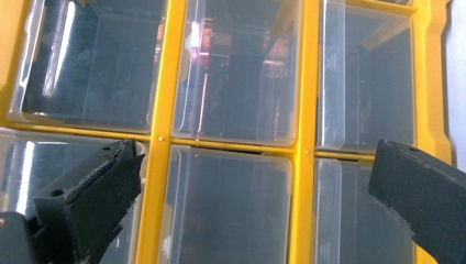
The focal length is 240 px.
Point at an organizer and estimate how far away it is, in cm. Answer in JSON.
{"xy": [261, 103], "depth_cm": 16.4}
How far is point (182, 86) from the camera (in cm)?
15.2
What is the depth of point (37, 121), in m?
0.14
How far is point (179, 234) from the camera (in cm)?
14.3
